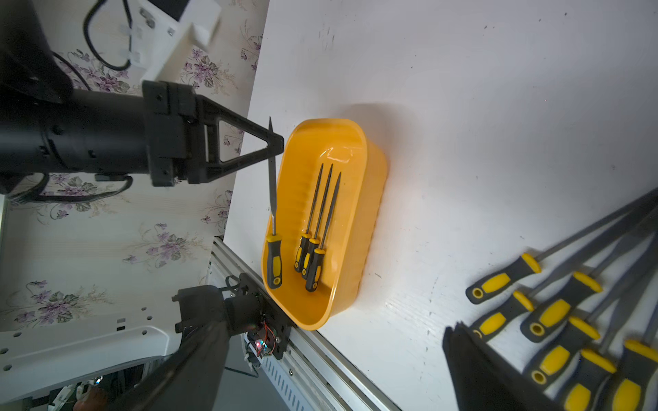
| the black-and-yellow handle near (490, 286) distance along gripper axis | 8.9 cm. |
| L/R of the black-and-yellow handle near (490, 286) w.r.t. gripper | Right. |
